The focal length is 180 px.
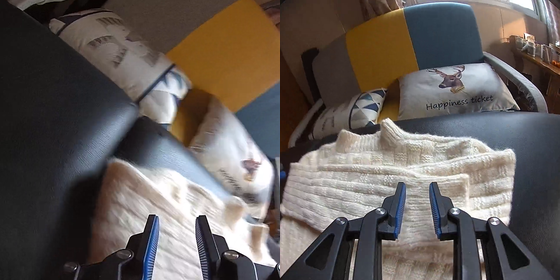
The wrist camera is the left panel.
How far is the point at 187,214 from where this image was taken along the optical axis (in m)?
0.18

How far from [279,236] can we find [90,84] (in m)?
0.81

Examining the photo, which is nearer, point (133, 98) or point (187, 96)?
point (133, 98)

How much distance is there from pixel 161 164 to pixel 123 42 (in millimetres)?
418

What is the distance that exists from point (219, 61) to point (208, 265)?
2.375 feet

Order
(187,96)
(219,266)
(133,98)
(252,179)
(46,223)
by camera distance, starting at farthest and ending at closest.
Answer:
(187,96)
(252,179)
(133,98)
(46,223)
(219,266)

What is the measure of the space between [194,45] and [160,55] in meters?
0.16

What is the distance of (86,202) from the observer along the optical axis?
6.36 inches

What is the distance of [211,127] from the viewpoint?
60.2 cm

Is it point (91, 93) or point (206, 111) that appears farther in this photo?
point (206, 111)

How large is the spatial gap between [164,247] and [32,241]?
127 millimetres

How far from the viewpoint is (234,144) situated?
1.939ft

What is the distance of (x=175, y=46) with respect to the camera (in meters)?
0.64

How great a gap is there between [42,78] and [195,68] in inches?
24.05

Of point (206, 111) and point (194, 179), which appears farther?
point (206, 111)

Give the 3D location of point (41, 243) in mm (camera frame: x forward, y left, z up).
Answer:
(118, 89, -80)

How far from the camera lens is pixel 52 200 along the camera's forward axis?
0.14 metres

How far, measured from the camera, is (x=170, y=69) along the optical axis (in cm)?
56.0

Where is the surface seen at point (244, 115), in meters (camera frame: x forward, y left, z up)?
(0.701, -0.452, 0.123)

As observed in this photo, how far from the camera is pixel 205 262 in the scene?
0.07 metres

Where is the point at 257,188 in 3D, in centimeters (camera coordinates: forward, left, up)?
(60.7, -47.6, -18.5)

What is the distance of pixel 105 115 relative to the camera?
227mm

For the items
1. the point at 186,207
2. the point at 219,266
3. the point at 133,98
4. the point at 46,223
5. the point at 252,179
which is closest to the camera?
the point at 219,266
